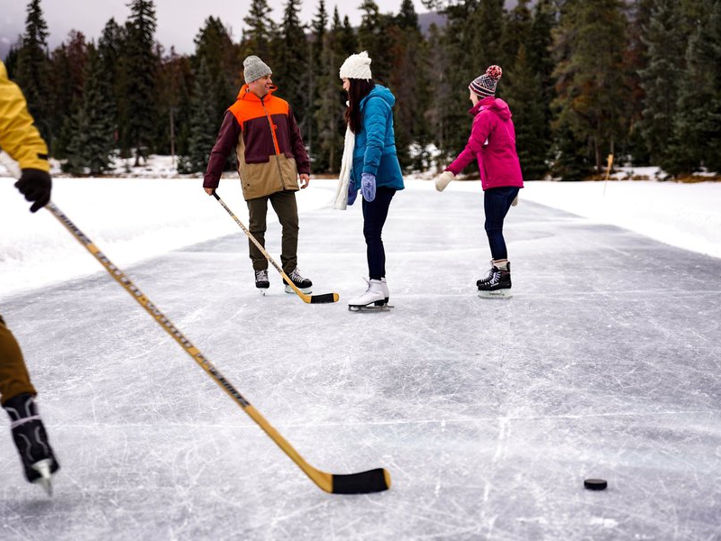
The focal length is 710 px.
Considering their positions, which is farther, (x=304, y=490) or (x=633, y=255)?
(x=633, y=255)

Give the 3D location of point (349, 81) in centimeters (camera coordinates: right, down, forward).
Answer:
(-9, -152, 573)

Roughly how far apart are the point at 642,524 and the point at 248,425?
1781 millimetres

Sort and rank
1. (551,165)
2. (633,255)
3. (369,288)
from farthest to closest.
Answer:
1. (551,165)
2. (633,255)
3. (369,288)

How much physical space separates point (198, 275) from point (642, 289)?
15.1ft

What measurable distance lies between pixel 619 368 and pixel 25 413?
128 inches

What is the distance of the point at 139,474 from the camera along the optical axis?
2.83 metres

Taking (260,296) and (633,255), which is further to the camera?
(633,255)

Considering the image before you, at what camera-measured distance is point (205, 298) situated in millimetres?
6514

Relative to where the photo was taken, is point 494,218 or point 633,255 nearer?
point 494,218

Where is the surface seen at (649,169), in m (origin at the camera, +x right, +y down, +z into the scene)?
(22.07, -7.75, 54.46)

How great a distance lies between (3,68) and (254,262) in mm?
4346

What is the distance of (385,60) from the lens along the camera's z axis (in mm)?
78690

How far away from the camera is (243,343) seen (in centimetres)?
493

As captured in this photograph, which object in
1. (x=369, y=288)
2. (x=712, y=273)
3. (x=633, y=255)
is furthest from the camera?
(x=633, y=255)

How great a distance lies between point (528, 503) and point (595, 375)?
178cm

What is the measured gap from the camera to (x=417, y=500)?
260cm

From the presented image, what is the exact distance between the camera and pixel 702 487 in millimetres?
2683

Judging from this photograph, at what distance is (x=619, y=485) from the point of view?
2702mm

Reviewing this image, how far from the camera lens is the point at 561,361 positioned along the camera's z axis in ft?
14.6

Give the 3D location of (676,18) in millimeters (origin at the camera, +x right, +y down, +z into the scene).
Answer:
(22983, -18328, 51872)

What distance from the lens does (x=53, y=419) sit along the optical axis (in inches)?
137

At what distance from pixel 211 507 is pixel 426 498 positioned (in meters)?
0.78
